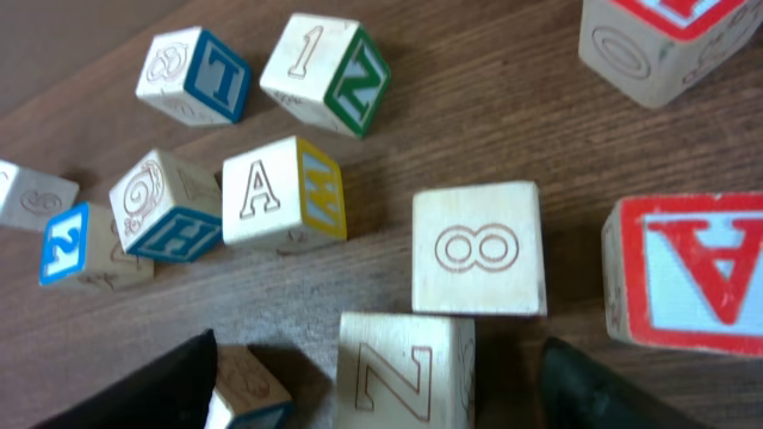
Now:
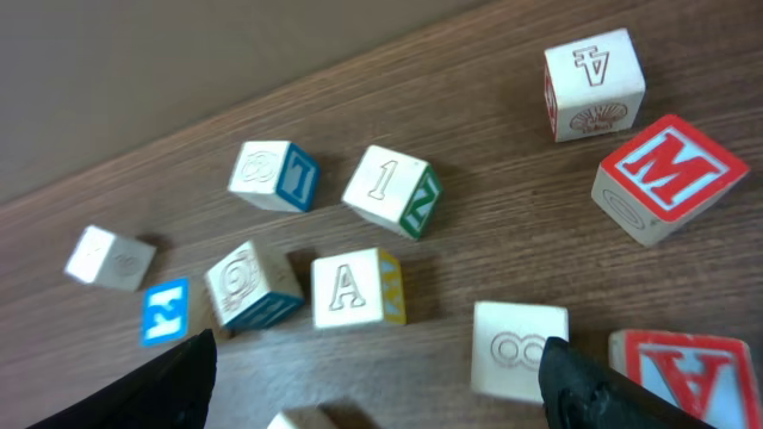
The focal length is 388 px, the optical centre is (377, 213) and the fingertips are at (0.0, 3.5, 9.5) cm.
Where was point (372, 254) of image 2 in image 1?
[290, 145]
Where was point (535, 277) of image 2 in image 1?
[506, 166]
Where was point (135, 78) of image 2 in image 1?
out of view
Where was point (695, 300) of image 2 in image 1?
[722, 172]
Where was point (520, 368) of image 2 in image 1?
[474, 271]
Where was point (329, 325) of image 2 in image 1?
[239, 237]
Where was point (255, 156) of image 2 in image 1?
[164, 50]
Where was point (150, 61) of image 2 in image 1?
out of view
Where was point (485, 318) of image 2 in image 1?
[427, 212]
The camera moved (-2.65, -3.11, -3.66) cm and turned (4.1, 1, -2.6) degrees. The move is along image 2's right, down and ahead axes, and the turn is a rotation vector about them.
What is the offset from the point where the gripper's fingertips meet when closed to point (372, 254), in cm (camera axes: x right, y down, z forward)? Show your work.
Same point in image 1: (290, 145)
Lens distortion: small
Corrected for the turn = (290, 145) rotated by (-4.1, -1, 2.6) degrees = (286, 169)
Parallax in x = 286 - 372 = -86 px
Pixels from centre = 286 - 377 = -91 px
Depth = (focal length × move right - pixels from centre × move ahead) / parallax = (388 × (-2.65) - (-91) × (-3.66)) / (-86) = (-1028.2 - 333.06) / (-86) = -1361.26 / (-86) = 15.8 cm
Right of the camera = (x - centre x) × depth / focal length = (372 - 377) × 15.8 / 388 = -0.2 cm
Down from the camera = (y - centre y) × depth / focal length = (254 - 213) × 15.8 / 388 = 1.7 cm
From the fingertips = (right, down, depth) - fingertips = (-0.2, 1.7, 15.8) - (0.0, 3.5, 9.5) = (-0.2, -1.8, 6.3) cm
Between the fingers? no
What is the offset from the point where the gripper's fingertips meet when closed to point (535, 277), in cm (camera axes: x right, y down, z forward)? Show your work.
Same point in image 1: (506, 166)
Lens distortion: small
Corrected for the turn = (506, 166) rotated by (-4.1, -1, 2.6) degrees = (499, 200)
Parallax in y = 200 - 277 = -77 px
Pixels from centre = 200 - 213 = -13 px
Depth = (focal length × move down - pixels from centre × move ahead) / parallax = (388 × (-3.11) - (-13) × (-3.66)) / (-77) = (-1206.68 - 47.58) / (-77) = -1254.26 / (-77) = 16.3 cm
Right of the camera = (x - centre x) × depth / focal length = (535 - 377) × 16.3 / 388 = 6.6 cm
Down from the camera = (y - centre y) × depth / focal length = (277 - 213) × 16.3 / 388 = 2.7 cm
From the fingertips = (right, down, depth) - fingertips = (6.6, 2.7, 16.3) - (0.0, 3.5, 9.5) = (6.6, -0.8, 6.8) cm
Between the fingers? no
